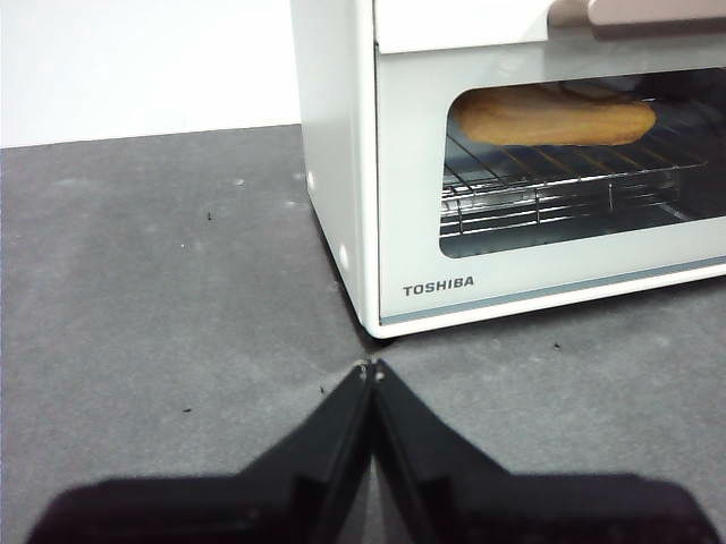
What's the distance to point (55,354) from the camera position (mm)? 319 mm
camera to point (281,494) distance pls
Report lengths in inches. 2.1 in
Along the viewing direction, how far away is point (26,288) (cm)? 38.1 cm
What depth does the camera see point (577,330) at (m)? 0.329 m
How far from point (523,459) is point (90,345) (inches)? 10.4 in
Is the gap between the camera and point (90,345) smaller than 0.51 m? yes
